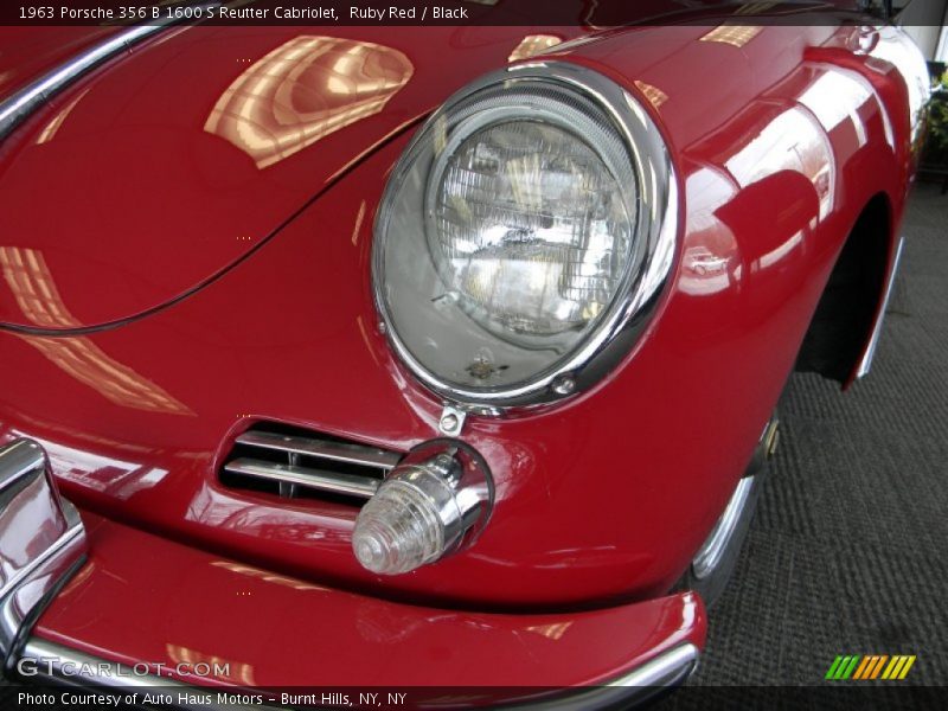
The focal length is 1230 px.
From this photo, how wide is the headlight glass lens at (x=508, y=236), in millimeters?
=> 195
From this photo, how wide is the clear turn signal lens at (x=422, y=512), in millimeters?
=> 55
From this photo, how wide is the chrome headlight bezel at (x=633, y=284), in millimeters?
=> 193
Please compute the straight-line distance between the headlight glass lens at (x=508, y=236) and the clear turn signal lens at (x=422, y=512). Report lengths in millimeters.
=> 169
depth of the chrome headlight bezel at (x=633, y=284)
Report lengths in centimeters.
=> 68.2
